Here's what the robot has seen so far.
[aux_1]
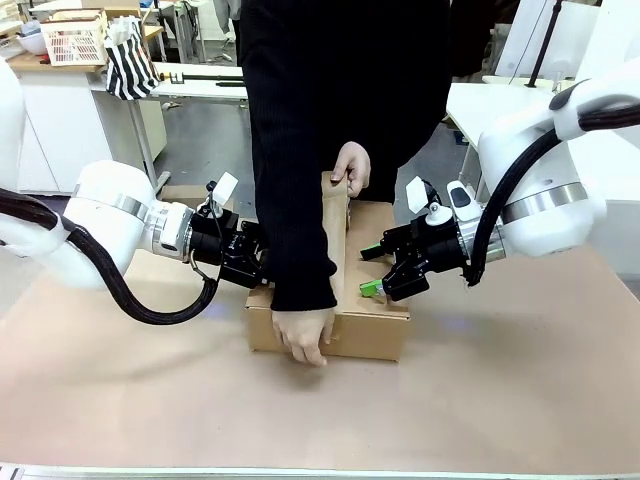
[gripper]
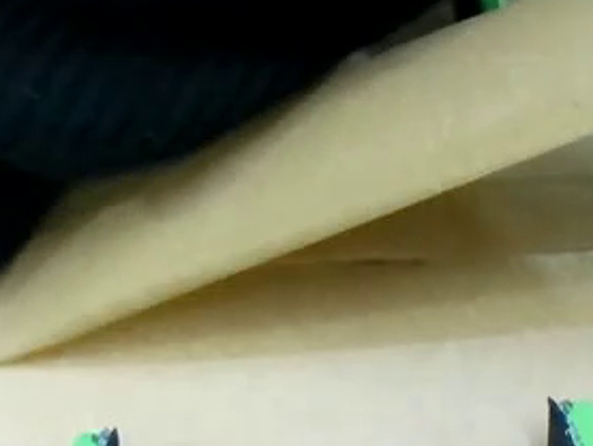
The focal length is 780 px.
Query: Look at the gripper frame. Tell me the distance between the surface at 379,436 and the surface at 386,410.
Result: 0.2 inches
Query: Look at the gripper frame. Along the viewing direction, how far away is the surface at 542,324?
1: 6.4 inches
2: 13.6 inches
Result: 1
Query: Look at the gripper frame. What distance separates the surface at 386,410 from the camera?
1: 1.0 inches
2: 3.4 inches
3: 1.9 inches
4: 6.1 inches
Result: 4
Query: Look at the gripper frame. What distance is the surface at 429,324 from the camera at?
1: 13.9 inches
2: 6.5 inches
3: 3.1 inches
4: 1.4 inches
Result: 2
